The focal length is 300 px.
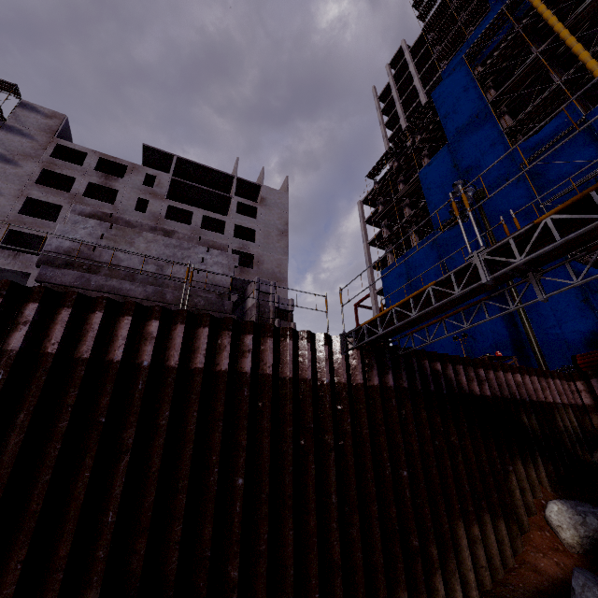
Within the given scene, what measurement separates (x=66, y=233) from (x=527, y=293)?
2451 centimetres

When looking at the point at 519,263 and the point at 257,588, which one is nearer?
the point at 519,263

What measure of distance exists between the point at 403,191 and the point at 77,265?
34.7 meters

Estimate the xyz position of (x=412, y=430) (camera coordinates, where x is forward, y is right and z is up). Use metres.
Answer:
(7.73, 2.93, -3.39)

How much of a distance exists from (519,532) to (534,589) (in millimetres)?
1366

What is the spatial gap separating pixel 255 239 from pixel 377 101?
38.4 meters

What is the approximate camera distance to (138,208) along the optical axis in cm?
3666

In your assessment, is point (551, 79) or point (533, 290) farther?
point (551, 79)

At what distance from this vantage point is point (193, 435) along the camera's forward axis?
18.2 ft

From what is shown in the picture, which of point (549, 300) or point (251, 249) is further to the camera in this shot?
point (251, 249)

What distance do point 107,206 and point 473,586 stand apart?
127 ft

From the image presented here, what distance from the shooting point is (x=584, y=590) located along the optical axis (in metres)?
5.29

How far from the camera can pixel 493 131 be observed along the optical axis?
81.2 feet

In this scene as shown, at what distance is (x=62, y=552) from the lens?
4.23m

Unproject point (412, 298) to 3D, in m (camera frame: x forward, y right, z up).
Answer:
(5.93, 2.25, 0.01)

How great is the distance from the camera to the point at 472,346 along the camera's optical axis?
2291 cm

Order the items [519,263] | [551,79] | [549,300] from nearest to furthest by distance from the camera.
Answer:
[519,263] → [549,300] → [551,79]

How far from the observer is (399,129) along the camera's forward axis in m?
48.2

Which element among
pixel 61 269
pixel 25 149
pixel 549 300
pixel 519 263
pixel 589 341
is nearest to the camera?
pixel 519 263

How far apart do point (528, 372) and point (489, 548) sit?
6515 mm

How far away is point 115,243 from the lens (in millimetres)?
7152

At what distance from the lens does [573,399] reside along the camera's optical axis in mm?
11609

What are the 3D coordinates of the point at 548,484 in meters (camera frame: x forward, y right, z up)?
(9.02, 7.51, -5.59)
